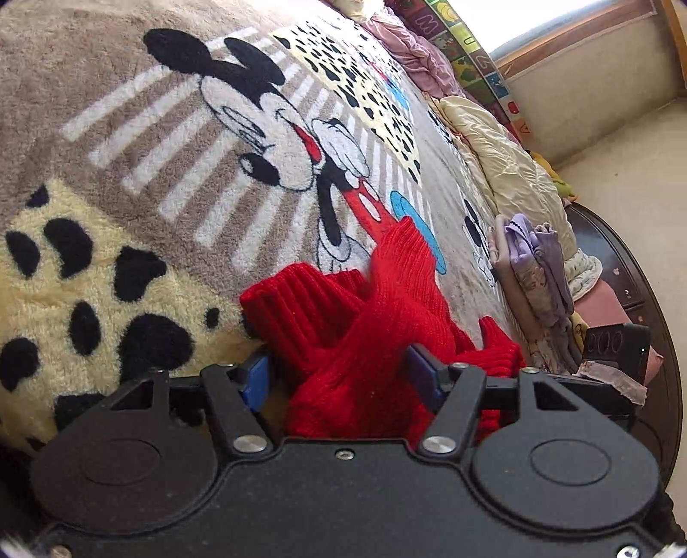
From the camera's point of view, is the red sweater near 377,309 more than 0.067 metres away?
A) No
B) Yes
B) Yes
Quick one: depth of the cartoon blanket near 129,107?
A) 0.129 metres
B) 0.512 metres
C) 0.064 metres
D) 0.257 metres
A) 0.129 metres
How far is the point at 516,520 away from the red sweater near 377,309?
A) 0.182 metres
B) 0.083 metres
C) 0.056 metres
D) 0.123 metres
D) 0.123 metres
